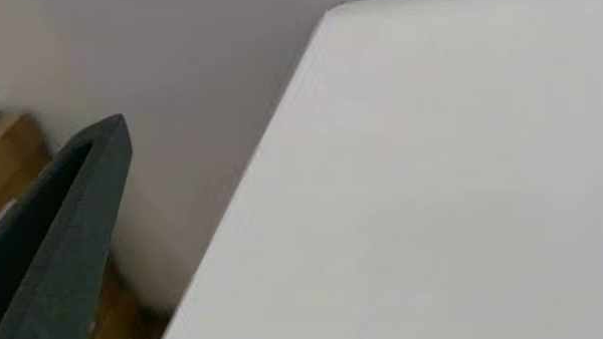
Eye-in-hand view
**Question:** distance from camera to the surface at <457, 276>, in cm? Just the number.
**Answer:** 39.9

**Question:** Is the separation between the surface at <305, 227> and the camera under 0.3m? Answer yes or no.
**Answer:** No.

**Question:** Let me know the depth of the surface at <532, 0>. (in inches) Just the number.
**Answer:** 25.4

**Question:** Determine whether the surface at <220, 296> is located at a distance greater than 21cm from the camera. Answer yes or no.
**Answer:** Yes.

